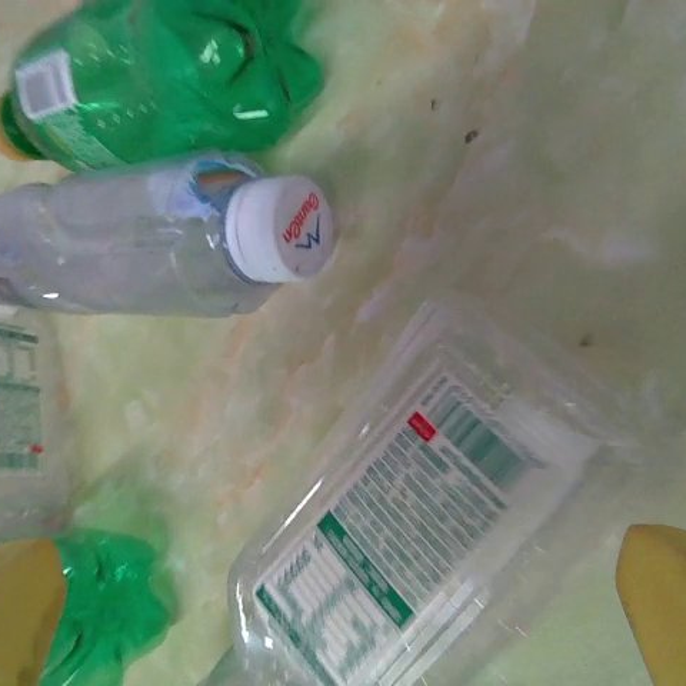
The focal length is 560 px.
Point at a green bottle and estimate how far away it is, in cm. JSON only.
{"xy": [129, 82], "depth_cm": 17.9}
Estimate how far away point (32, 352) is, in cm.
26.3
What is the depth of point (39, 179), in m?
0.30
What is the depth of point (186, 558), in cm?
22.2
